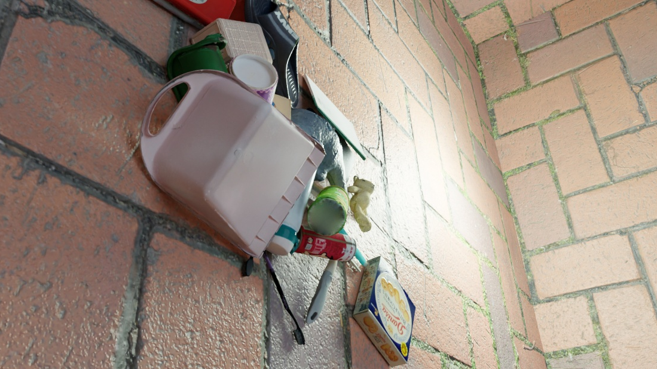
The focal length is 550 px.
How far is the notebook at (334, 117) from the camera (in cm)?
133.1
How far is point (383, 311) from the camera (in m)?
1.229
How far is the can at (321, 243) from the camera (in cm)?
104.9
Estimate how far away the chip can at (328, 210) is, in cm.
106.9
